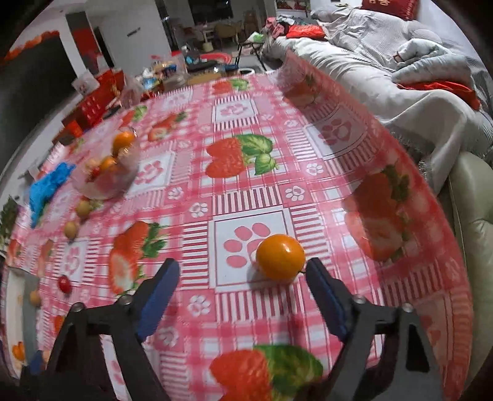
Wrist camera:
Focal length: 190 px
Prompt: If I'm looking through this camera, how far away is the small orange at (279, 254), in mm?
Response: Approximately 125 mm.

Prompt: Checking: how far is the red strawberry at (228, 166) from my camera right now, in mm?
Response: Approximately 217 mm.

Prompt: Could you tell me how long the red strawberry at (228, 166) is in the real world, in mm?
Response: Approximately 46 mm.

